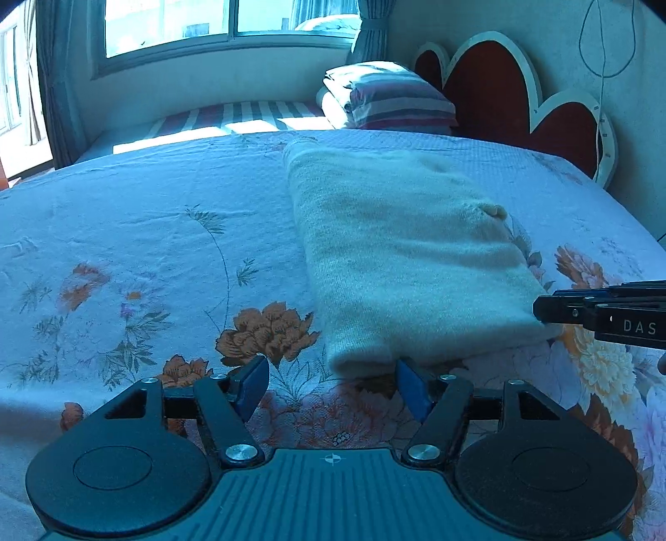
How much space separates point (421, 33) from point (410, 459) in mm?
2246

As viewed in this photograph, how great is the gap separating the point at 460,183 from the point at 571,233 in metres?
0.224

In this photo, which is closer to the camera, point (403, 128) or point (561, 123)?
point (561, 123)

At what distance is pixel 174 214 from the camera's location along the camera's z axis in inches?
11.20

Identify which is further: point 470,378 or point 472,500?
point 470,378

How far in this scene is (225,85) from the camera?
151.5 centimetres

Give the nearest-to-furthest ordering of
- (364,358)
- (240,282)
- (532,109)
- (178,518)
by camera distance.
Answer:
(178,518), (364,358), (240,282), (532,109)

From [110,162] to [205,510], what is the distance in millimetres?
550

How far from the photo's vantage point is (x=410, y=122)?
47.40 inches

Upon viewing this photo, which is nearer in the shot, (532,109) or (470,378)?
(470,378)

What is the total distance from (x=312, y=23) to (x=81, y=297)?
93.20 inches

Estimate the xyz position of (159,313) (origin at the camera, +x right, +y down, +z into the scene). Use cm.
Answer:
(-12.4, 1.7, 19.6)

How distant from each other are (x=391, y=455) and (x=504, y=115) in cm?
152.2

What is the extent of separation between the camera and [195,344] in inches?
7.18

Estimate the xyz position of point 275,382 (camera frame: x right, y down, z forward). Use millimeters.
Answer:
(-33, 53, 169)

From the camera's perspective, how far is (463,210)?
0.820 ft

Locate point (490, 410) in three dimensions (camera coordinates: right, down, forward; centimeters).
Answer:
(5.2, 4.0, 8.8)

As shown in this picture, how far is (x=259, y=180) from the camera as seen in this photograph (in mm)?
343

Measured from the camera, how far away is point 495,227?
240 mm

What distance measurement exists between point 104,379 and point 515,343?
27.1cm

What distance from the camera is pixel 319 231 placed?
0.696 ft

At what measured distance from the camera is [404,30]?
1.427 metres

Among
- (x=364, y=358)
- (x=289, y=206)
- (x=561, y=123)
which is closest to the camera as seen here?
(x=364, y=358)
